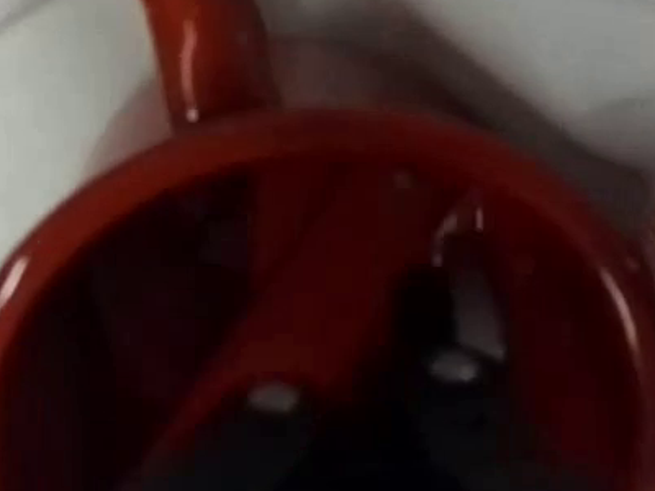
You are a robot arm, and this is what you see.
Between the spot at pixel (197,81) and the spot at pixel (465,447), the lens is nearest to the spot at pixel (465,447).
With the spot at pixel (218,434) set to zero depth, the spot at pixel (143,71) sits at 94 millimeters.
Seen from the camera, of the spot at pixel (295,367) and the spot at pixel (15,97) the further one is the spot at pixel (15,97).
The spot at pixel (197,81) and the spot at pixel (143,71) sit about 58 millimeters from each other.
